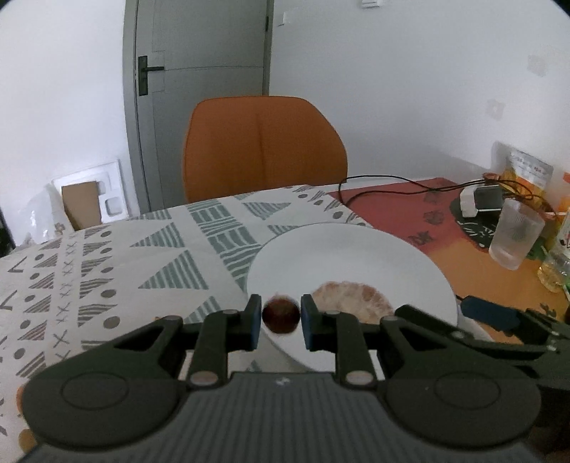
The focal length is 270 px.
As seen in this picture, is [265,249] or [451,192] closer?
[265,249]

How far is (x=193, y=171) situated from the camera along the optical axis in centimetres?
56.6

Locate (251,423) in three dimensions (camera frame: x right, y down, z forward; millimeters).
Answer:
(-6, 38, 44)

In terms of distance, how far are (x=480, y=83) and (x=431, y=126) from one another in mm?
235

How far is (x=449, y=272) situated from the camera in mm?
320

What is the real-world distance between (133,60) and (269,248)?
4.780ft

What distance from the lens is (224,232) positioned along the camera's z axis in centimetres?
35.2

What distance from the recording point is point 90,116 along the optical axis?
3.489 feet

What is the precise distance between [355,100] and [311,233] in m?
0.903

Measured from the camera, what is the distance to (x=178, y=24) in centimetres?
102.8

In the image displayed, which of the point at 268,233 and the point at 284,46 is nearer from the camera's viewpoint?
the point at 268,233

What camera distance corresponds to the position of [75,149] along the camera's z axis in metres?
1.102

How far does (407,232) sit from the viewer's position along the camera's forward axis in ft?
1.323

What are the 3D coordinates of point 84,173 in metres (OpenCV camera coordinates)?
(-1.146, -0.373, 1.183)

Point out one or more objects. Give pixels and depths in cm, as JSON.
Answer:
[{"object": "small dark red fruit", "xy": [280, 318], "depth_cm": 13.1}, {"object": "peeled citrus", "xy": [353, 297], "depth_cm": 24.2}, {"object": "plate", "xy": [374, 249], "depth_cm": 30.2}]

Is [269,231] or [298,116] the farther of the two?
[298,116]

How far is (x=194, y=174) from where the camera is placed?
0.568 meters

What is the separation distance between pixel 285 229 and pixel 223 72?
1.405 m
